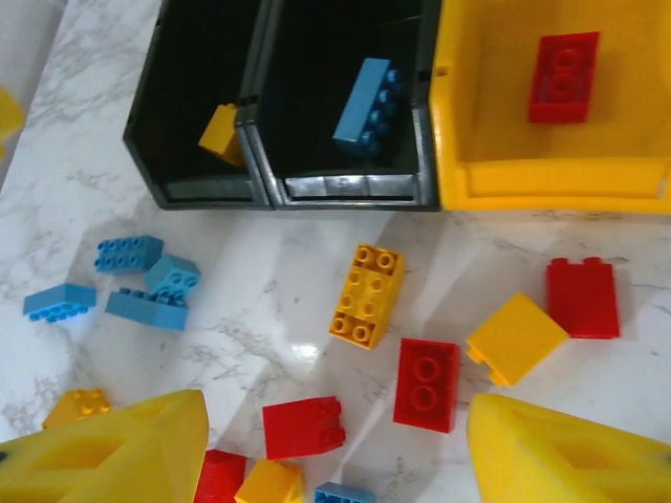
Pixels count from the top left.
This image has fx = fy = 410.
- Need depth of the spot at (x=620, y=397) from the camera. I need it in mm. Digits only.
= 210
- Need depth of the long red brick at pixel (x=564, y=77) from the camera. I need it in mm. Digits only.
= 236
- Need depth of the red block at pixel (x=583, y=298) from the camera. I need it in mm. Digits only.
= 214
